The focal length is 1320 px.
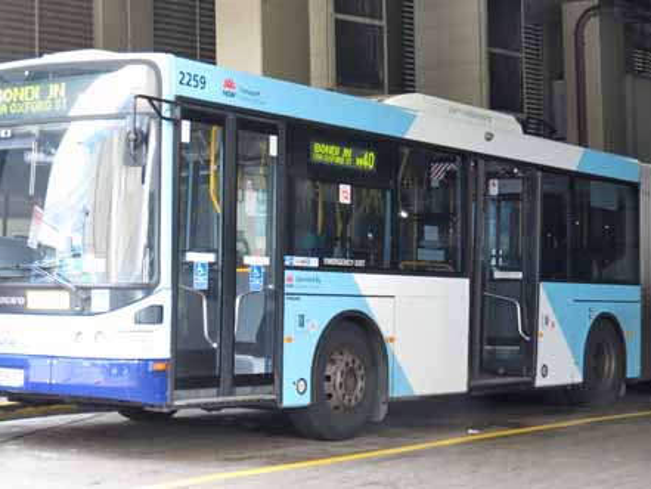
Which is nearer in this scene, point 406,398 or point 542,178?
point 406,398

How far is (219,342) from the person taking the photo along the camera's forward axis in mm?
10272

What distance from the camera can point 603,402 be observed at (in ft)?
52.4

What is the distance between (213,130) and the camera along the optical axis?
33.8 feet

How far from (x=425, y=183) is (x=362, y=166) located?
997 mm

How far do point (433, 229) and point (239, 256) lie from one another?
9.10ft

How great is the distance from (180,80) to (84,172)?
997 millimetres

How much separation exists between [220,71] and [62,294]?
210 centimetres

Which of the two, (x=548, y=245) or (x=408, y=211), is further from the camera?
(x=548, y=245)

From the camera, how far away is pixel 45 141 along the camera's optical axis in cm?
1028

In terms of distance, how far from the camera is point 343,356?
11483mm

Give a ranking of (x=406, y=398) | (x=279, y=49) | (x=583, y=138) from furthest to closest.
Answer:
(x=583, y=138) → (x=279, y=49) → (x=406, y=398)

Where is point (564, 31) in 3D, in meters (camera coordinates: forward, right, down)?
(28.20, 5.15, -4.58)

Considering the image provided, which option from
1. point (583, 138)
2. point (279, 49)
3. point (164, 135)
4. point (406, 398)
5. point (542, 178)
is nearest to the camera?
point (164, 135)

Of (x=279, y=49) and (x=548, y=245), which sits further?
(x=279, y=49)

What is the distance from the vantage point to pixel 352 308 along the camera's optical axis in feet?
37.6

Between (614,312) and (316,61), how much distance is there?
5.57 meters

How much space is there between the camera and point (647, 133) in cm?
3154

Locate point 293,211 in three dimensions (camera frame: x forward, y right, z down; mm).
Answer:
(10941, -268, -269)

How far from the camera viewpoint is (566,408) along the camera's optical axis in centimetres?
1570

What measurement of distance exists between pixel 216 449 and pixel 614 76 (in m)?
19.2

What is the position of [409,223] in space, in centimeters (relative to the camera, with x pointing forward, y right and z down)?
(1224, 78, -19)

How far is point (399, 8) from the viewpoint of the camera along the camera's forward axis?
20921 millimetres
